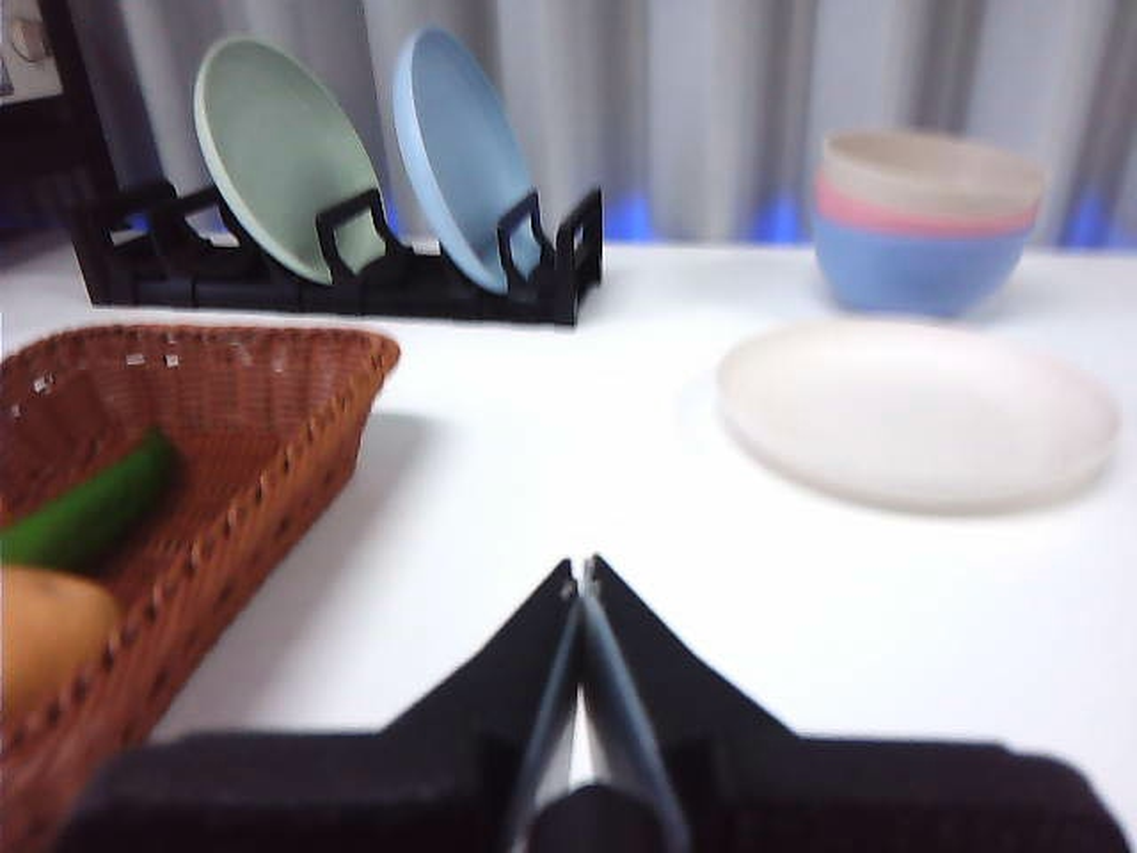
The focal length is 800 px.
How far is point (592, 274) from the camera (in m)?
0.66
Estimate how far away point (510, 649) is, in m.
0.10
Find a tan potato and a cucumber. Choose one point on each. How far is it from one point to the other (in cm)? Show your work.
Tan potato: at (61, 617), depth: about 23.3 cm
Cucumber: at (80, 523), depth: about 31.2 cm
Gap across the image: about 4.7 cm
Depth gap = 31.2 - 23.3 = 7.9 cm
Straight-line distance = sqrt(gap across the image^2 + depth gap^2) = sqrt(4.7^2 + 7.9^2) = 9.2 cm
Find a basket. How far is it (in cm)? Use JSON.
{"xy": [262, 407], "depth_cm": 42.4}
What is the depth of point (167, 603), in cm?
23.2
